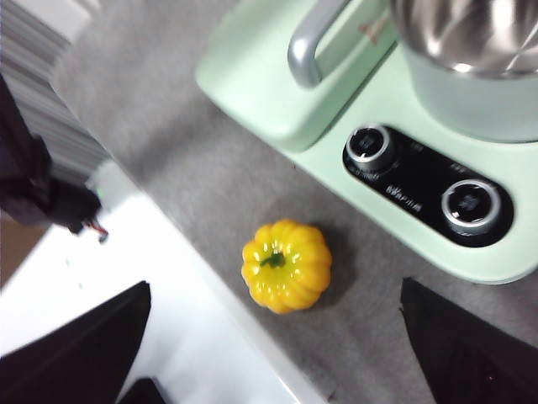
Does the glossy yellow-orange ribbed pumpkin measure less than 3 cm from side to side? Answer in JSON.
Answer:
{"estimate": false}
Checking: how far is the grey table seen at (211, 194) from my camera right now (cm)? A rough figure will do. Answer in JSON.
Answer:
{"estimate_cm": 45}
